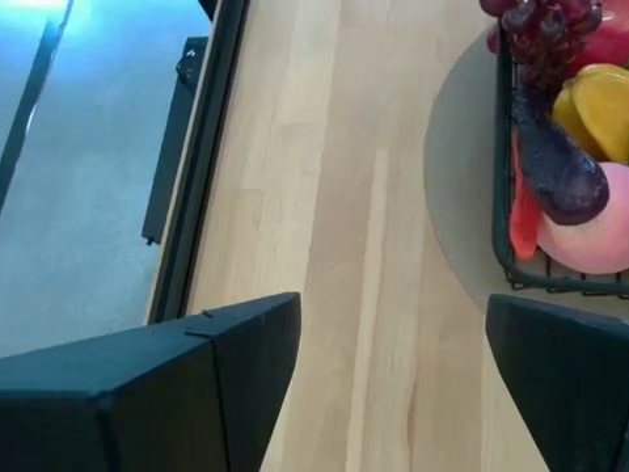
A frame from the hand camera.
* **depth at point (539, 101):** 299mm
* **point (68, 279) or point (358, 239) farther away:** point (68, 279)
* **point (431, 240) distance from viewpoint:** 338mm
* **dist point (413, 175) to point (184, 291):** 220mm
